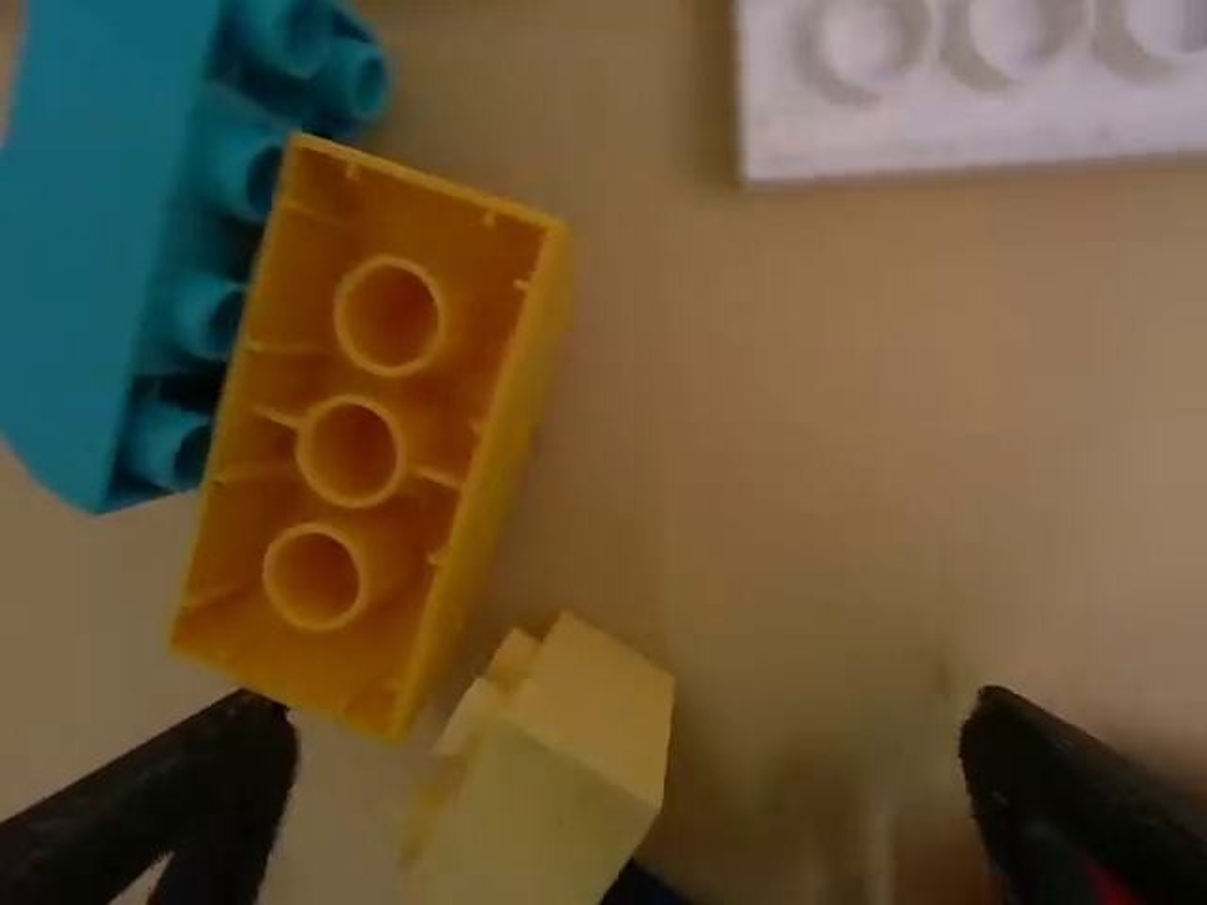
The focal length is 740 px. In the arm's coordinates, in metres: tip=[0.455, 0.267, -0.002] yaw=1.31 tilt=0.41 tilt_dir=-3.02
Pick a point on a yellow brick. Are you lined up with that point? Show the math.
Yellow brick: pixel (351, 453)
Going straight down, the gripper lands at: (623, 726)
Gap right in the image ~ -0.031 m
Gap up in the image ~ 0.036 m
Image right, in the arm's axes = (cos(yaw), sin(yaw)) = (cos(1.31), sin(1.31)) = (0.258, 0.966)
Image up, in the arm's axes = (-sin(yaw), cos(yaw)) = (-0.966, 0.258)
Move = gap right * image right + gap up * image up = -0.031 * (0.258, 0.966) + 0.036 * (-0.966, 0.258) = (-0.043, -0.021) m
New position = tip + move = (0.455, 0.267) + (-0.043, -0.021) = (0.412, 0.246) m
Distance to move = sqrt((-0.043)**2 + (-0.021)**2) = 0.048 m
Lined up (within 0.02 m)? 0.048 >= 0.02, so no
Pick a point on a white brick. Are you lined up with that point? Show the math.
White brick: pixel (972, 76)
Going straight down, the gripper lands at: (623, 726)
Gap right in the image ~ 0.040 m
Gap up in the image ~ 0.079 m
Image right, in the arm's axes = (cos(yaw), sin(yaw)) = (cos(1.31), sin(1.31)) = (0.258, 0.966)
Image up, in the arm's axes = (-sin(yaw), cos(yaw)) = (-0.966, 0.258)
Move = gap right * image right + gap up * image up = 0.040 * (0.258, 0.966) + 0.079 * (-0.966, 0.258) = (-0.066, 0.059) m
New position = tip + move = (0.455, 0.267) + (-0.066, 0.059) = (0.389, 0.326) m
Distance to move = sqrt((-0.066)**2 + 0.059**2) = 0.089 m
Lined up (within 0.02 m)? 0.089 >= 0.02, so no
